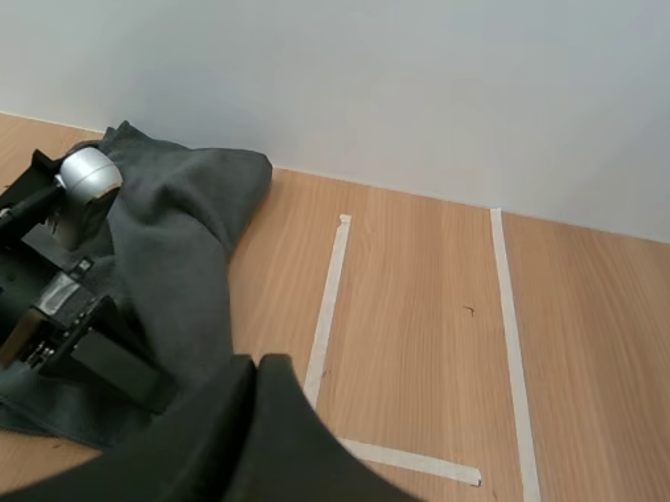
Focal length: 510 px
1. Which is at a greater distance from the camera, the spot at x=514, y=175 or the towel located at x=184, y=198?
The spot at x=514, y=175
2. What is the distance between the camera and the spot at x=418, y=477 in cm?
36.2 centimetres
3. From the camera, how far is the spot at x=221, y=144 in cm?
57.0 centimetres
